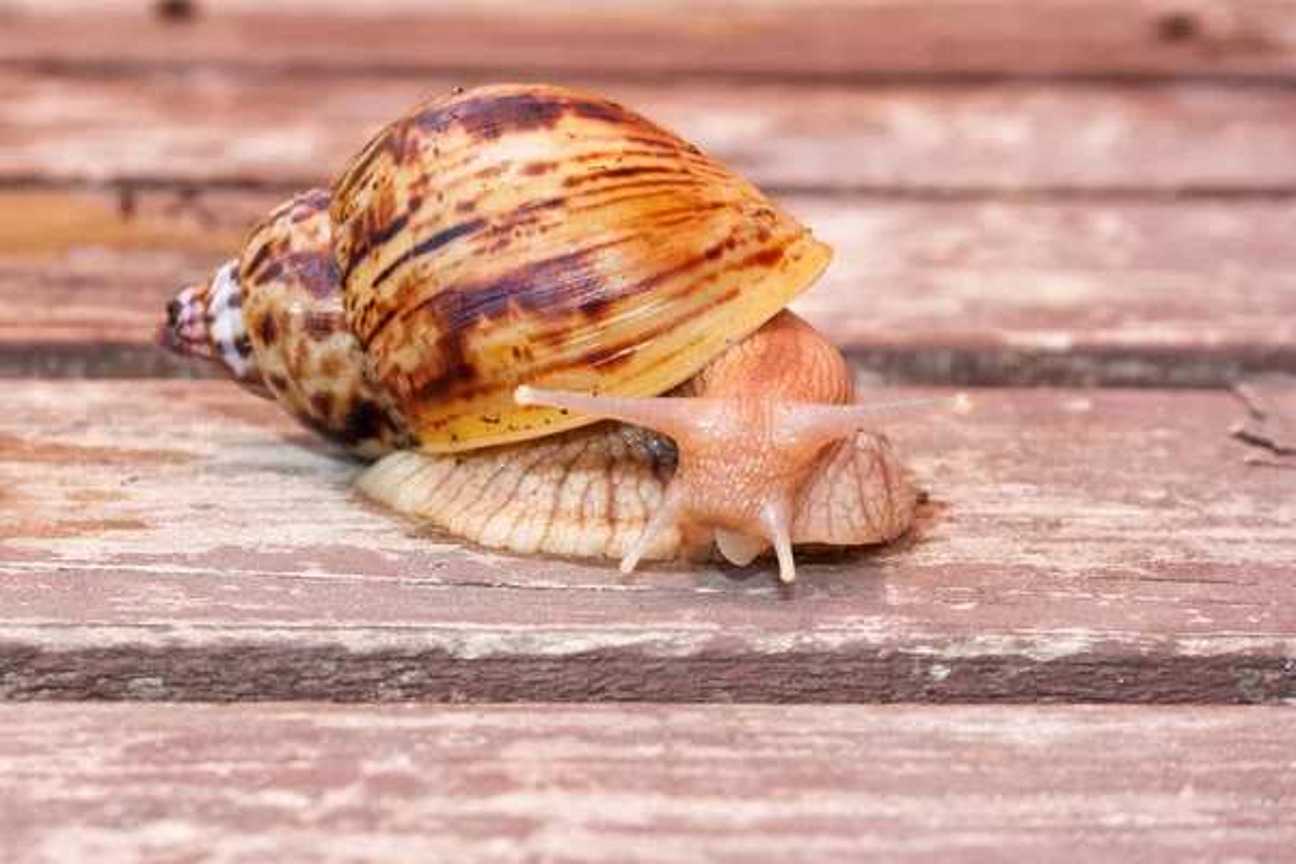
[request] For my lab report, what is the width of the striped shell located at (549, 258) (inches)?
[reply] Close to 1.5 inches.
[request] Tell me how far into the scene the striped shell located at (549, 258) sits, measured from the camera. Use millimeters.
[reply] The camera is 234 millimeters from the striped shell located at (549, 258).
